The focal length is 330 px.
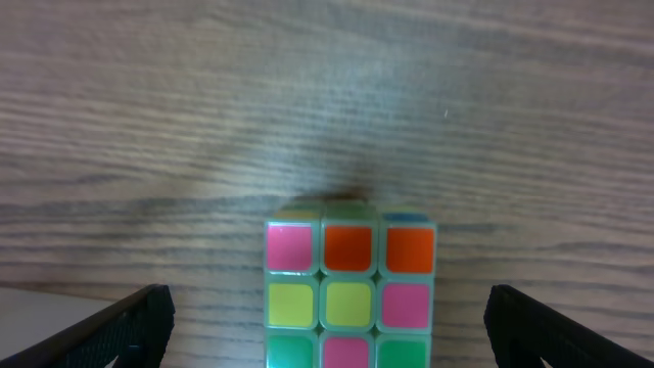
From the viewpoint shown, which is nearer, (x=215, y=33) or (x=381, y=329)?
(x=381, y=329)

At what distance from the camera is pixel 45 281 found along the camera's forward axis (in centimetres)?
17.3

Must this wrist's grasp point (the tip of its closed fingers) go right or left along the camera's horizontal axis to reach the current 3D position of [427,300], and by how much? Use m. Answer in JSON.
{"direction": "right", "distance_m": 0.033}

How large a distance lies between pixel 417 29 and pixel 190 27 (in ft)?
0.36

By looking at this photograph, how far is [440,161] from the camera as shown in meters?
0.16

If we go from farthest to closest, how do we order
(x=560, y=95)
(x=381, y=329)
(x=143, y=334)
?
(x=560, y=95) → (x=381, y=329) → (x=143, y=334)

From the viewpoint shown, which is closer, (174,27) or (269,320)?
(269,320)

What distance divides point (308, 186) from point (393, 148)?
1.78 inches

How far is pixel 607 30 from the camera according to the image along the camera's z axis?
0.15 m

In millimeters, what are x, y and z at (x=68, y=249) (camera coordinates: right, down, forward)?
(-133, 35, 172)

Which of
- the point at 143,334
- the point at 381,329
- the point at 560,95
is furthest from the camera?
the point at 560,95

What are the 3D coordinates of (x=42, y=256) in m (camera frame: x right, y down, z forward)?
(-0.148, 0.039, 0.173)

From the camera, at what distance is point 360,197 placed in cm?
16.1

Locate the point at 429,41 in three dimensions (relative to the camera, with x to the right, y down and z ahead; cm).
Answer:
(4.9, -6.6, 15.5)

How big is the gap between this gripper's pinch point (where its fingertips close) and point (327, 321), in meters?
0.02

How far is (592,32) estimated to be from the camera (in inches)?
5.91

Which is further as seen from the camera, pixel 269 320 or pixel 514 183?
pixel 514 183

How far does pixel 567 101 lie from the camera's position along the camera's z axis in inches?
6.01

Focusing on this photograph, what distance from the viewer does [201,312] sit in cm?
17.0

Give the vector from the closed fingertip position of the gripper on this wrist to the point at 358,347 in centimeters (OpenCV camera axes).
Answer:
(1.1, 1.9, 1.4)

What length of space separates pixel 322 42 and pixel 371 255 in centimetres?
10.5

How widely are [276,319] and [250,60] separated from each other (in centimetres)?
11.7

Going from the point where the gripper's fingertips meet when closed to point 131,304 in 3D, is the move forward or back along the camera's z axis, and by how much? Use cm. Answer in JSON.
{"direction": "back", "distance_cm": 1.7}

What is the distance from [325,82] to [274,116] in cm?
2.9

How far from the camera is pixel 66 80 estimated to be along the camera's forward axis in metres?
0.17

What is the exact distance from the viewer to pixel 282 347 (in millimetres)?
110
